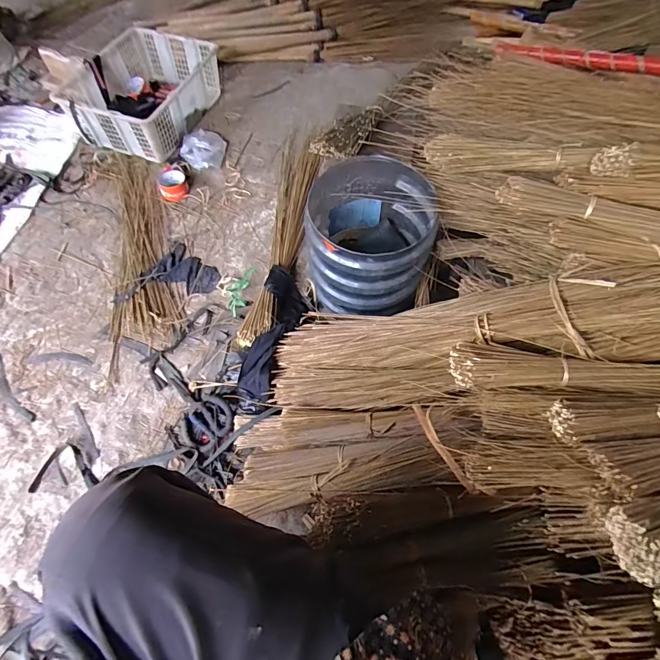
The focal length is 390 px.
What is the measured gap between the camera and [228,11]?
1.566 m

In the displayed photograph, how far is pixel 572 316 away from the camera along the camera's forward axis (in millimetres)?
633

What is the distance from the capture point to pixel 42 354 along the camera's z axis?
906 millimetres

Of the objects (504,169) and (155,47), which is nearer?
(504,169)

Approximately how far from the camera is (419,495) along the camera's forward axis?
24.36 inches

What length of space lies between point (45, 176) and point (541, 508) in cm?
153.0

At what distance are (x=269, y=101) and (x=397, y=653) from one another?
4.998 ft

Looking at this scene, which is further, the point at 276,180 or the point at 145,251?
the point at 276,180

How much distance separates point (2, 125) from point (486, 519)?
5.825ft

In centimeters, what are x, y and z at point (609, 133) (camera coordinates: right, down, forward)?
(49.2, -34.6, 69.5)

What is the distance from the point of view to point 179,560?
0.338 metres

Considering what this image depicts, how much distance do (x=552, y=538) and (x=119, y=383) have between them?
0.872m

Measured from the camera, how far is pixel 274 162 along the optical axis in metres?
1.214

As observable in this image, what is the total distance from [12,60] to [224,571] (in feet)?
6.497

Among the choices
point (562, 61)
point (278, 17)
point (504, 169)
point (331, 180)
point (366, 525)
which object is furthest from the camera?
point (278, 17)

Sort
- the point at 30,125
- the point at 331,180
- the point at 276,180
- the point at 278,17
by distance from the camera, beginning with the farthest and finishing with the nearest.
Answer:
the point at 278,17 → the point at 30,125 → the point at 276,180 → the point at 331,180

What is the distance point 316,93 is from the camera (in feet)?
4.499

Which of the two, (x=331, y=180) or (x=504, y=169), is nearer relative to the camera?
(x=504, y=169)

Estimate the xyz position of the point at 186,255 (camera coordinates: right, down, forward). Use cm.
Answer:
(-38.5, -20.0, 105.7)

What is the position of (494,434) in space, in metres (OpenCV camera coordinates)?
(0.254, 0.161, 0.609)

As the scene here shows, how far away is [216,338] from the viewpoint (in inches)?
36.89

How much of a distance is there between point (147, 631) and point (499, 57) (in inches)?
48.30

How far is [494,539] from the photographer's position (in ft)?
2.029
